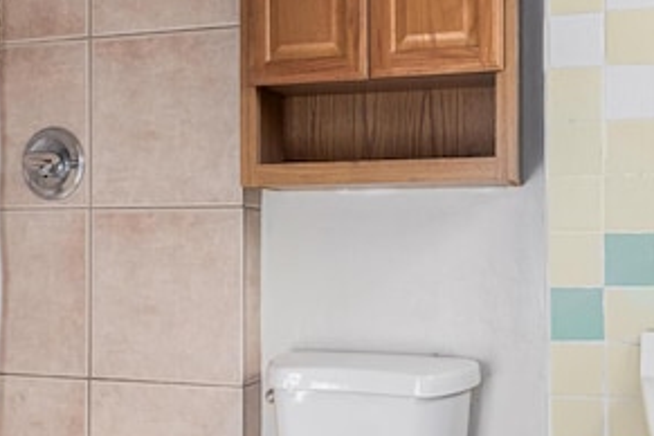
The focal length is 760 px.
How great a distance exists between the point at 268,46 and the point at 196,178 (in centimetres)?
35

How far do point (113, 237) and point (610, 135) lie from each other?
1.11 metres

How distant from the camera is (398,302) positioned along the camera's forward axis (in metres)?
1.66

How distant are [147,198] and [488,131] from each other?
0.78 m

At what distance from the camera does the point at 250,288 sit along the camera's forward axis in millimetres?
1738

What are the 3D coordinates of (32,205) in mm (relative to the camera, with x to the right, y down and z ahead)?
(-670, -24, 1906)

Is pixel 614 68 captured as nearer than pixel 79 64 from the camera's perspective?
Yes

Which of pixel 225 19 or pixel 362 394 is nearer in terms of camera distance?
pixel 362 394

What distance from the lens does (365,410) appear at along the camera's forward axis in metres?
1.47

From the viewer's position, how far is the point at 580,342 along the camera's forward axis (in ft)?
4.50

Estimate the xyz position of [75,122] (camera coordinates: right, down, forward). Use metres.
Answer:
(-0.56, -0.21, 1.87)

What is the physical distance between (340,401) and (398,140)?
1.88 feet

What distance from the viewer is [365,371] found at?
1.47 meters

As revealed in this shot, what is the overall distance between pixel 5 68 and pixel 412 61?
1.02 meters

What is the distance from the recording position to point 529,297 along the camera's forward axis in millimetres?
1553

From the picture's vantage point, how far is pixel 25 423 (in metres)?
1.90

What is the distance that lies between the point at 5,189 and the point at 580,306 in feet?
4.45

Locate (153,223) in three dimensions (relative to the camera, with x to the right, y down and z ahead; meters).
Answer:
(-0.37, 0.02, 1.78)

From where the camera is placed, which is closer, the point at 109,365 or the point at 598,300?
the point at 598,300

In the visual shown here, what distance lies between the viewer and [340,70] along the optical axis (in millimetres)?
1524

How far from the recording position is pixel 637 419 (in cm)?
133
